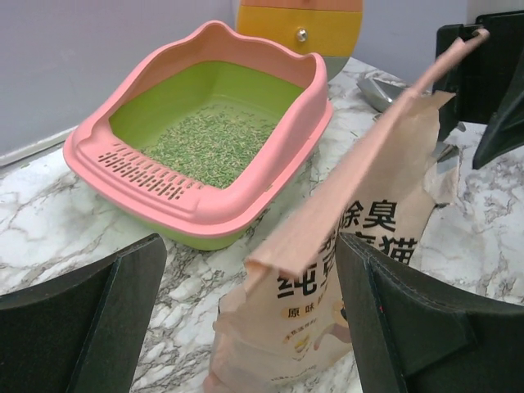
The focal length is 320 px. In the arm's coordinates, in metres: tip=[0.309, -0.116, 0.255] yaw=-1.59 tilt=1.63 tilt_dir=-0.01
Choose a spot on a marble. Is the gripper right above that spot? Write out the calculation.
Marble: at (59, 227)
Where the gripper would land: (243, 347)
Error right in the picture: about -0.249 m
Error up in the picture: about 0.176 m
Picture right, in the arm's axes = (cos(yaw), sin(yaw)) = (cos(-1.59), sin(-1.59)) = (-0.019, -1.000)
Picture up, in the arm's axes = (-sin(yaw), cos(yaw)) = (1.000, -0.019)
Move = error right * picture right + error up * picture up = -0.249 * (-0.019, -1.000) + 0.176 * (1.000, -0.019) = (0.181, 0.246) m
New position = tip + move = (0.309, -0.116) + (0.181, 0.246) = (0.490, 0.130) m
Length of the move = sqrt(0.181^2 + 0.246^2) = 0.305 m
Lined up (within 0.02 m)? 0.305 >= 0.02, so no
